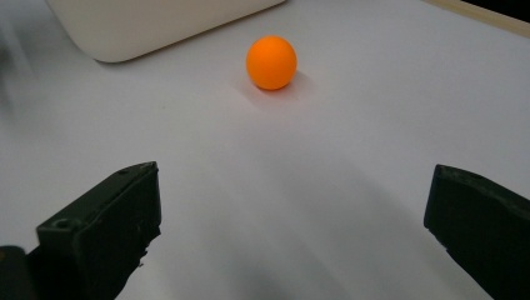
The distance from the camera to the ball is 199 mm.
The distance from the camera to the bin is 238 mm.
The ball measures 39 mm across.
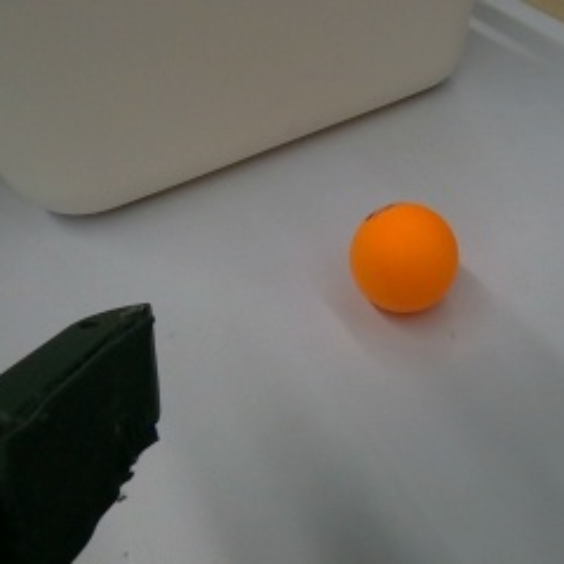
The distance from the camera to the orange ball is 174 mm.
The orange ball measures 38 mm across.
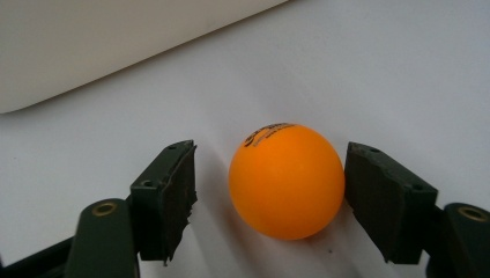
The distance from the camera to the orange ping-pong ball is 74 mm.
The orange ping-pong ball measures 38 mm across.
